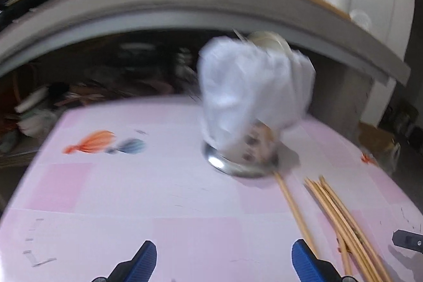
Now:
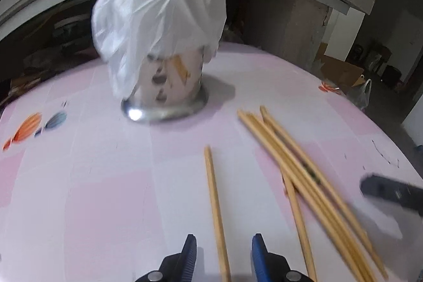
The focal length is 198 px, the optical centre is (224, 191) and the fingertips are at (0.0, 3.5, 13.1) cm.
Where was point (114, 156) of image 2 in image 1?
[203, 199]
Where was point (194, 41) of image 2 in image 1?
[288, 117]
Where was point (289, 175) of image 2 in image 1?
[342, 235]
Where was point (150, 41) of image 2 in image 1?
[260, 109]
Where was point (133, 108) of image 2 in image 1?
[215, 156]
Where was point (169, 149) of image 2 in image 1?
[252, 203]
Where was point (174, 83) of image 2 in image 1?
[262, 147]
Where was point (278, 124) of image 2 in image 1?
[334, 193]
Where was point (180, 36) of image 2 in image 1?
[281, 111]
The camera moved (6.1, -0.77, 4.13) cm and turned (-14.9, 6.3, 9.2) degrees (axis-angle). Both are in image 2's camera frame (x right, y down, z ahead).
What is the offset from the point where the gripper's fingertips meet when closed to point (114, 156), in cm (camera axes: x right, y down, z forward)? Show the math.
In image 1: (203, 199)
Lens distortion: too large to triangulate
Estimated depth ≈ 18.0 cm
Right of the camera ≈ -11.4 cm
Down from the camera ≈ -3.6 cm
Offset = (right, down, depth) - fingertips = (-11.4, -3.6, 18.0) - (0.0, 3.5, 13.1) = (-11.4, -7.1, 4.9) cm
Would closing now pinch that exact spot? no
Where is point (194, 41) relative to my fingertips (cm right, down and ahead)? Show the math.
In image 1: (288, 117)
Lens distortion: too large to triangulate
Estimated depth ≈ 14.0 cm
Right of the camera ≈ -2.8 cm
Down from the camera ≈ -13.7 cm
Offset = (right, down, depth) - fingertips = (-2.8, -13.7, 14.0) - (0.0, 3.5, 13.1) = (-2.8, -17.2, 0.9) cm
Would closing now pinch that exact spot? no
